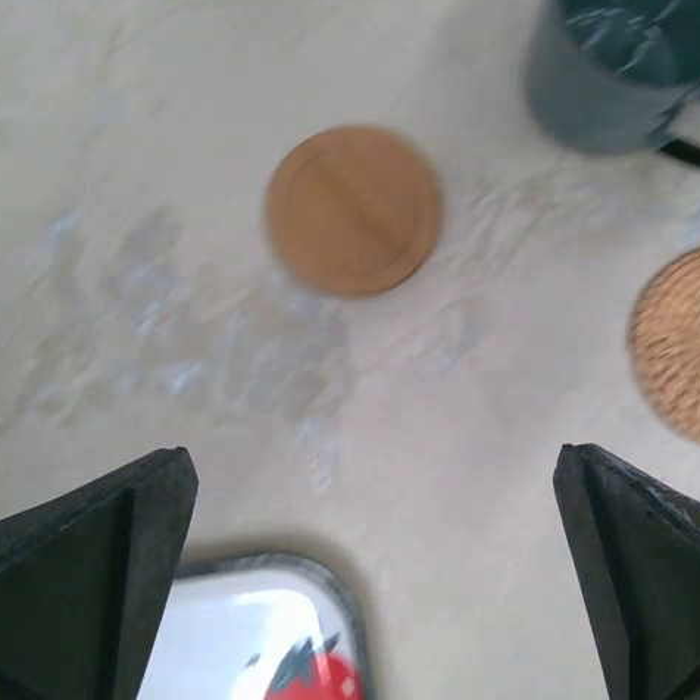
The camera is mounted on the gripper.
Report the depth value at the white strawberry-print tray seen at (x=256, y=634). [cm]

31.4

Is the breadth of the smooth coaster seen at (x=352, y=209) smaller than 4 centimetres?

No.

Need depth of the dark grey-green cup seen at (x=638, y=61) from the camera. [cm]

33.3

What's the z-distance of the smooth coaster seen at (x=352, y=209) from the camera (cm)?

32.7

